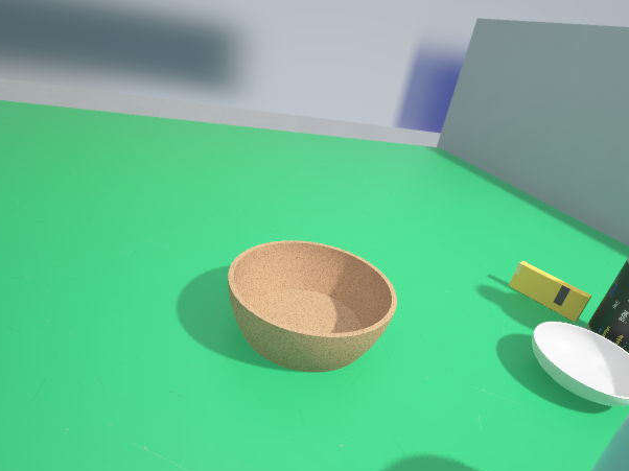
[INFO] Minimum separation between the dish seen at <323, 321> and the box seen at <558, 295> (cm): 18.5 cm
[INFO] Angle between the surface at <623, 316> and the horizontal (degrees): 90°
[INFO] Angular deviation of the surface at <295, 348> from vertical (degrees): 13°
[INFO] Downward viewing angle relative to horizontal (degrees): 26°
